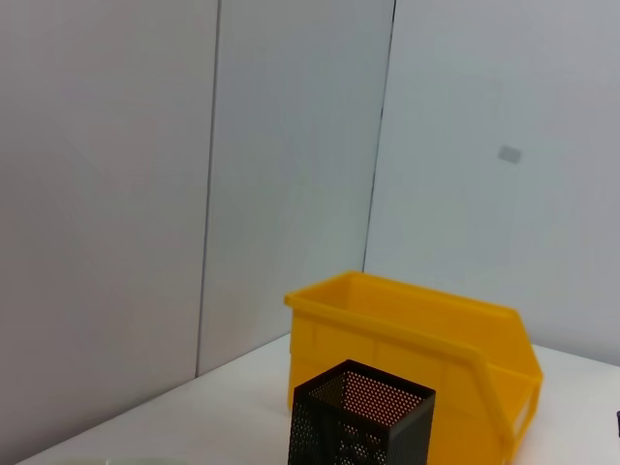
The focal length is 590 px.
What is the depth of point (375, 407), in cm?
43.7
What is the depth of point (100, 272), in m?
0.504
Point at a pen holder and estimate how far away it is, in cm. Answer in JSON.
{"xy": [358, 418], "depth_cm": 36.2}
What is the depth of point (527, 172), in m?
0.846
